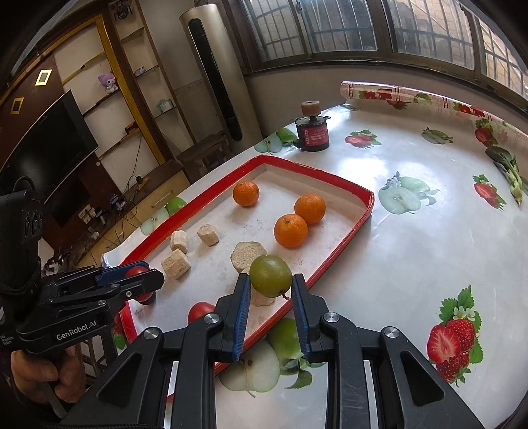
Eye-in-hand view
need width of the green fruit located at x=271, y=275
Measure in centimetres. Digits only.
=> 2.5
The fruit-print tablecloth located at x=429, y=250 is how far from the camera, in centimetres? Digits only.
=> 16.5
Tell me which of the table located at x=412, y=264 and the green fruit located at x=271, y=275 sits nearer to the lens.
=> green fruit
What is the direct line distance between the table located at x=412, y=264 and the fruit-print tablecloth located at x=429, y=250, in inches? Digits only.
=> 1.1
